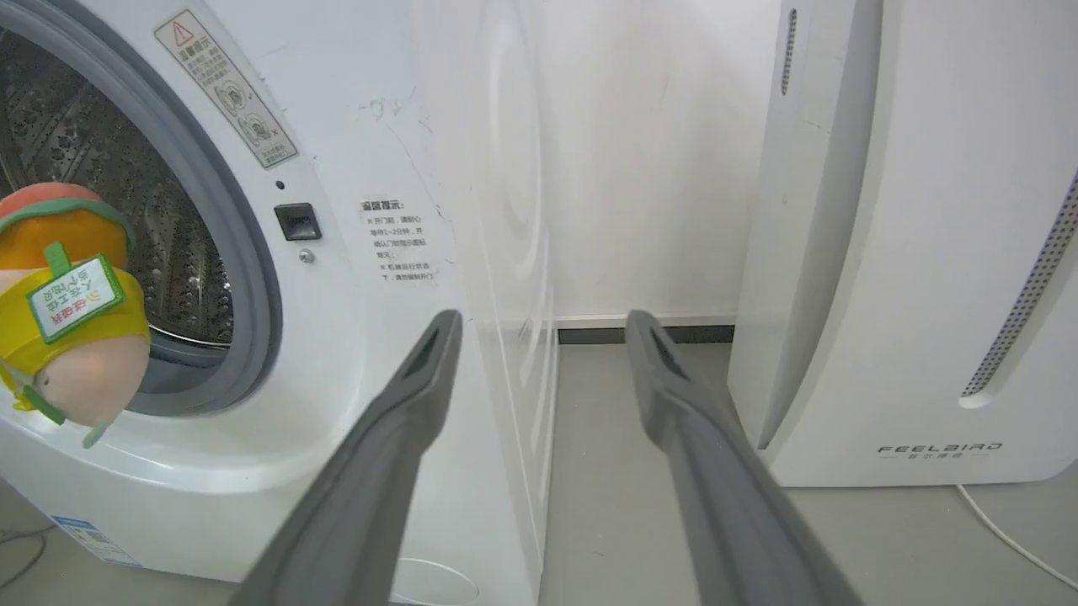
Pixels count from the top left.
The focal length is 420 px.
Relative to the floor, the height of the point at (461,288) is 0.448 meters.
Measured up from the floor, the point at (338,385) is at 0.359 meters.
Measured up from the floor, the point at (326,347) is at 0.394 meters.
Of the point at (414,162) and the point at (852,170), the point at (414,162) is higher.
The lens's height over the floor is 0.558 meters.
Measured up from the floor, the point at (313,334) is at 0.405 meters.
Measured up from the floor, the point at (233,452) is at 0.271 meters.
